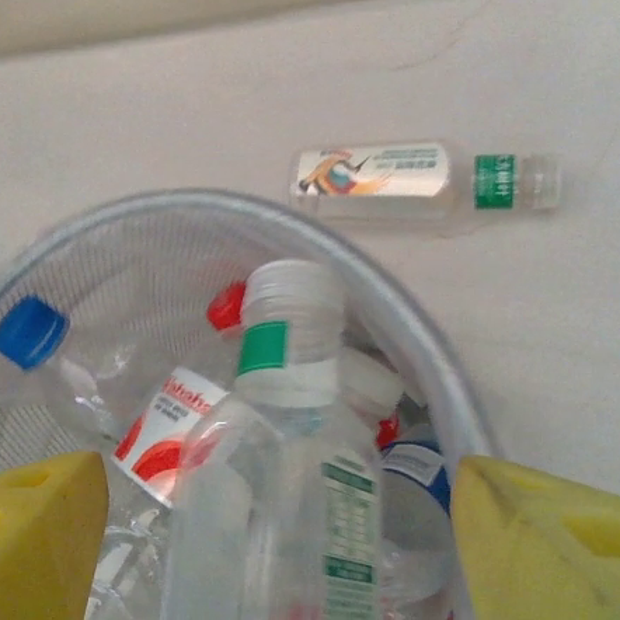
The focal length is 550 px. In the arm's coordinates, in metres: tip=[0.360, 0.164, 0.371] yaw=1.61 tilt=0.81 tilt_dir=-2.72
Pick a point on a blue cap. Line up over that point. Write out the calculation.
Blue cap: at (31, 331)
Where the gripper would land: (455, 448)
Gap right in the image ≈ -0.156 m
Gap up in the image ≈ 0.052 m
Image right, in the arm's axes = (cos(yaw), sin(yaw)) = (cos(1.61), sin(1.61)) = (-0.039, 0.999)
Image up, in the arm's axes = (-sin(yaw), cos(yaw)) = (-0.999, -0.039)
Move = gap right × image right + gap up × image up = -0.156 × (-0.039, 0.999) + 0.052 × (-0.999, -0.039) = (-0.046, -0.158) m
New position = tip + move = (0.360, 0.164) + (-0.046, -0.158) = (0.314, 0.006) m
Distance to move = √((-0.046)² + (-0.158)²) = 0.165 m
Lined up already (within 0.02 m)? 0.165 ≥ 0.02, so no
